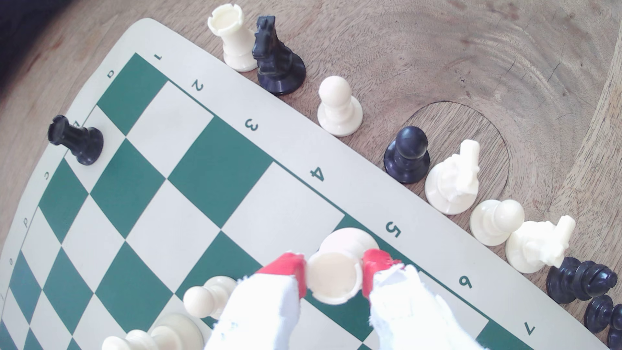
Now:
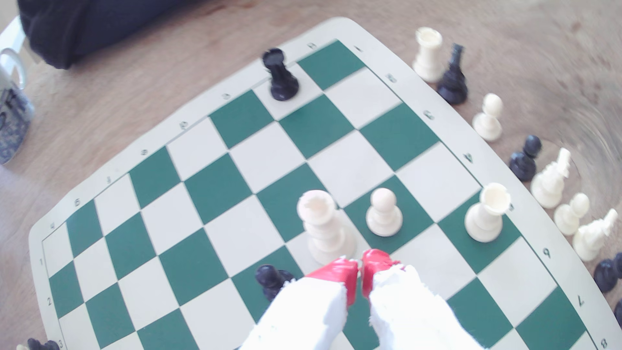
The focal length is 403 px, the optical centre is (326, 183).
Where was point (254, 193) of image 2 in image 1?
[94, 294]
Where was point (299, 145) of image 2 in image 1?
[114, 220]
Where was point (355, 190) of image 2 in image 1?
[182, 266]
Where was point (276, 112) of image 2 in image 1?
[87, 182]
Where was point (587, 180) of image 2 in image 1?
[519, 146]
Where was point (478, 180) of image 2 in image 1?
[337, 204]
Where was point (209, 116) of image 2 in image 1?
[39, 205]
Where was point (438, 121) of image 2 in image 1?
[266, 130]
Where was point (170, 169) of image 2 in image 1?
[31, 276]
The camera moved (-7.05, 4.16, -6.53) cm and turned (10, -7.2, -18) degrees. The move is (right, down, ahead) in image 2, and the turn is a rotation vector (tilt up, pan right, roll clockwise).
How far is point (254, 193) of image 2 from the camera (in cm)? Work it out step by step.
Match in image 1: (94, 294)
Lens distortion: too large to triangulate
Depth by eye ~ 23.4 cm
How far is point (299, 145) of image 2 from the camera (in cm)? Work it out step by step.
Match in image 1: (114, 220)
Lens distortion: too large to triangulate
Depth by eye ~ 24.5 cm
